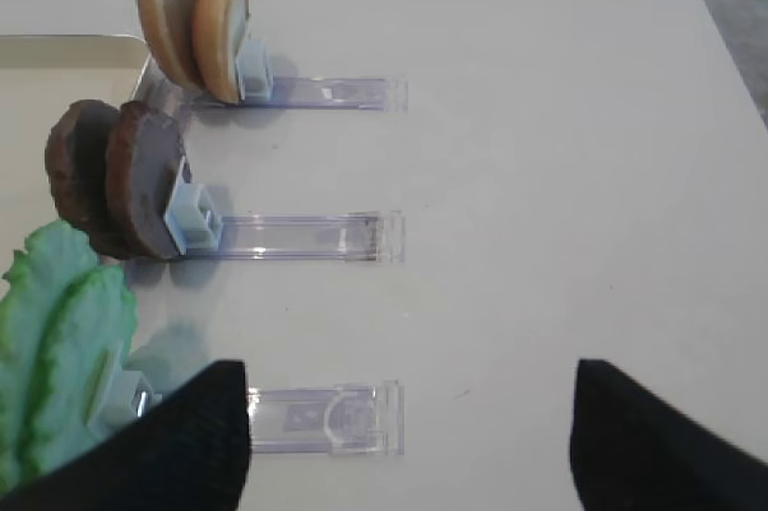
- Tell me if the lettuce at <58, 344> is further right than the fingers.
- nope
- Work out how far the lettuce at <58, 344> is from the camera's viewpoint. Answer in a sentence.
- The lettuce at <58, 344> sits 24.5 centimeters from the camera.
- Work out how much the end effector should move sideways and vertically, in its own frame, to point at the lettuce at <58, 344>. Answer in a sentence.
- Aligning the claw with the lettuce at <58, 344> in gripper coordinates takes 13.7 centimeters left and 4.8 centimeters down.
